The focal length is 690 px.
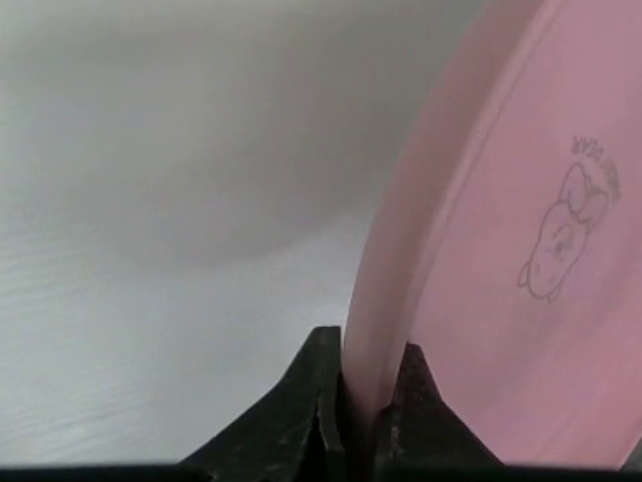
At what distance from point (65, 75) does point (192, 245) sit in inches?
3.24

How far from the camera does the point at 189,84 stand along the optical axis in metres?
0.292

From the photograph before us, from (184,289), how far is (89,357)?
4.7cm

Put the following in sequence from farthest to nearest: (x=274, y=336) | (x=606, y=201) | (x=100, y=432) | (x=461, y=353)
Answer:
1. (x=274, y=336)
2. (x=100, y=432)
3. (x=606, y=201)
4. (x=461, y=353)

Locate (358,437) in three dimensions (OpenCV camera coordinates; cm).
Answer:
(0.6, 3.1, 10.7)

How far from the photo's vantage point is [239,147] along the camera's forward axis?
30.4 centimetres

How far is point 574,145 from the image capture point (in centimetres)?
16.5

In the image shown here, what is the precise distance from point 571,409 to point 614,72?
10.4 cm

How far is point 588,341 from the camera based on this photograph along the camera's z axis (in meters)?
0.205

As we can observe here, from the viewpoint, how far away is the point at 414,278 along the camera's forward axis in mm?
100

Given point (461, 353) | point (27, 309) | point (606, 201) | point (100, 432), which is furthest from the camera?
point (100, 432)

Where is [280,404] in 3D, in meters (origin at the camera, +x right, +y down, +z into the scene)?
(-0.006, 0.024, 0.102)

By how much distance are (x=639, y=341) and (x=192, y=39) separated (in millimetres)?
208

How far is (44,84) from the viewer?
0.272 meters

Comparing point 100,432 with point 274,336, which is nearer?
point 100,432

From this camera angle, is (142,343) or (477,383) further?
(142,343)

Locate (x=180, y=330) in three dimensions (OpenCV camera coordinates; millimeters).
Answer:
(-61, 40, 310)

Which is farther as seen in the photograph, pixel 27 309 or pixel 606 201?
pixel 27 309

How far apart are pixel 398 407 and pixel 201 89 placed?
0.729 ft

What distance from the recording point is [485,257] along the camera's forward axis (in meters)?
0.157

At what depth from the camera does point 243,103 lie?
0.302m

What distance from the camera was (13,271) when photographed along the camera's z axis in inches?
11.02

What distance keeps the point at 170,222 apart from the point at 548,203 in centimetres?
17.8
